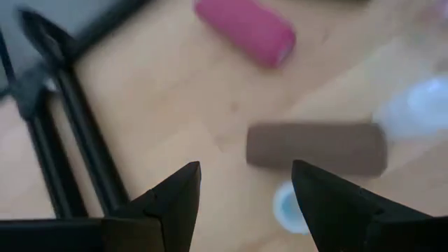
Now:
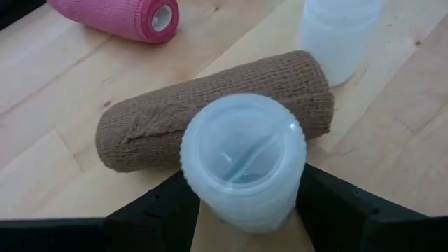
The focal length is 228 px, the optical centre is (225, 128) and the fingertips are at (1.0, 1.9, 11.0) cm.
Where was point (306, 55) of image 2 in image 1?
[379, 134]
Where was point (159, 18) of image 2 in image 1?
[283, 50]
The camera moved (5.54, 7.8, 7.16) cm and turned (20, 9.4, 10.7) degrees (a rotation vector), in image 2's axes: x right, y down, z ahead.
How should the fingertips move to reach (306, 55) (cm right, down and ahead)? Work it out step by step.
Same point in image 1: (379, 134)
Lens distortion: small
With the camera's turn undone = (379, 134) rotated by (-20, -9.4, -10.7) degrees = (341, 188)
Shift in y = 188 − 55 = 133 px
Pixels from centre = 188 − 128 = 60 px
Depth = (focal length × move down − pixels from centre × move ahead) / shift = (228 × 7.8 − 60 × 7.16) / 133 = (1778.4 − 429.6) / 133 = 1348.8 / 133 = 10.1 cm
Right of the camera = (x − centre x) × depth / focal length = (306 − 225) × 10.1 / 228 = 3.6 cm
Down from the camera = (y − centre y) × depth / focal length = (55 − 128) × 10.1 / 228 = -3.2 cm
From the fingertips = (right, down, depth) − fingertips = (3.6, -3.2, 10.1) − (1.0, 1.9, 11.0) = (2.6, -5.1, -0.9) cm
Between the fingers? no
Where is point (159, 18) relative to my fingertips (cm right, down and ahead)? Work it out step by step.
Same point in image 1: (283, 50)
Lens distortion: small
With the camera's turn undone = (283, 50) rotated by (-20, -9.4, -10.7) degrees = (235, 128)
Shift in y = 128 − 18 = 110 px
Pixels from centre = 128 − 128 = 0 px
Depth = (focal length × move down − pixels from centre × move ahead) / shift = (228 × 7.8 − 0 × 7.16) / 110 = (1778.4 − 0) / 110 = 1778.4 / 110 = 16.2 cm
Right of the camera = (x − centre x) × depth / focal length = (159 − 225) × 16.2 / 228 = -4.7 cm
Down from the camera = (y − centre y) × depth / focal length = (18 − 128) × 16.2 / 228 = -7.8 cm
From the fingertips = (right, down, depth) − fingertips = (-4.7, -7.8, 16.2) − (1.0, 1.9, 11.0) = (-5.7, -9.7, 5.2) cm
Between the fingers? no
